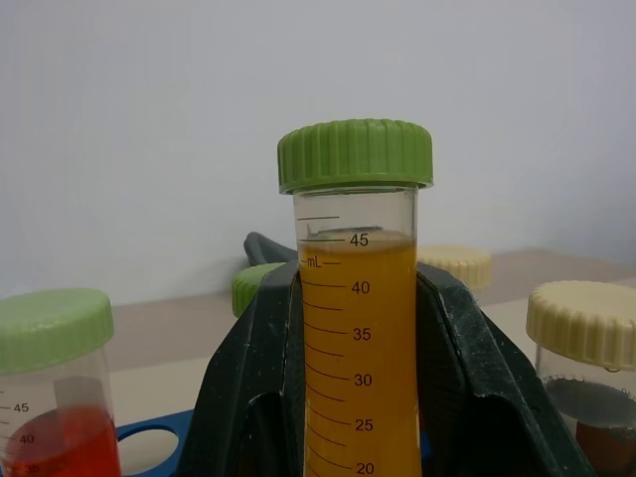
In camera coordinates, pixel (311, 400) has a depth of 9cm.
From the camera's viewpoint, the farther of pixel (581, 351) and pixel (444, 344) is pixel (581, 351).
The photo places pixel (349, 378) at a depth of 8cm.
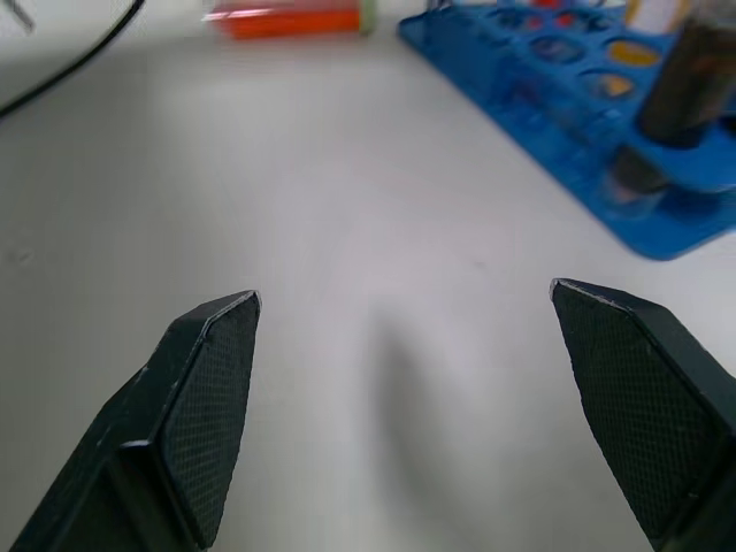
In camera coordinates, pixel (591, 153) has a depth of 21cm.
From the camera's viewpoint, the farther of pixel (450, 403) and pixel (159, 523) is pixel (450, 403).
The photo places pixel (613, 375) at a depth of 8cm.
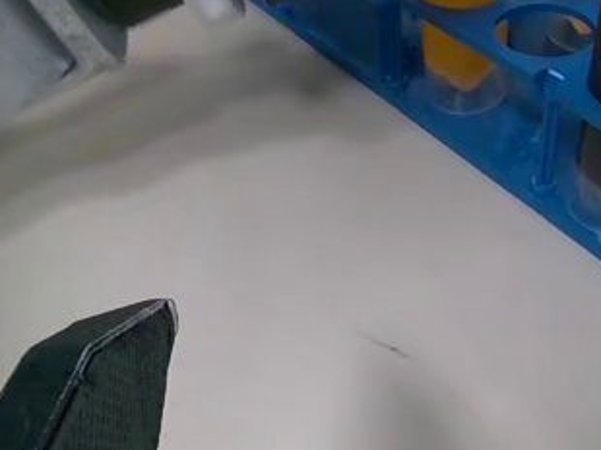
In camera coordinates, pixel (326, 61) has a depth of 29cm.
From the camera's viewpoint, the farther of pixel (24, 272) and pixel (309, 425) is pixel (24, 272).
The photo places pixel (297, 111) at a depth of 27cm.
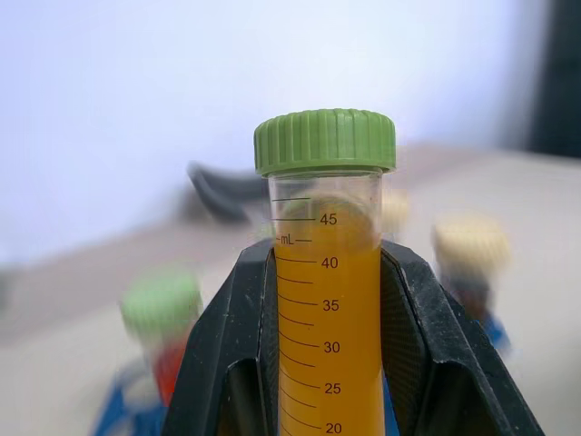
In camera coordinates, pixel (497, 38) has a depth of 91cm.
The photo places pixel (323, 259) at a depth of 8cm.
